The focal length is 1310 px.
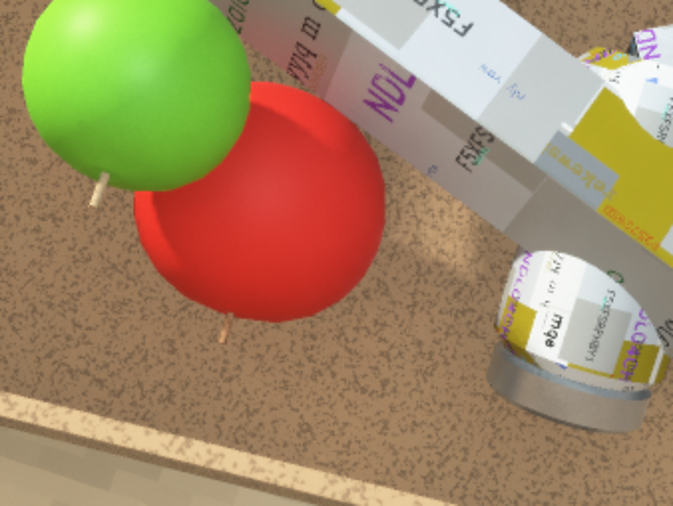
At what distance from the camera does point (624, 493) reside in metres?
0.459

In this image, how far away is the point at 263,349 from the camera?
481 mm

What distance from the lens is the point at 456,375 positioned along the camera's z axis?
18.65 inches

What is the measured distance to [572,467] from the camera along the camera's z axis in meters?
0.463

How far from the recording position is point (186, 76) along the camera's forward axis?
1.159 ft
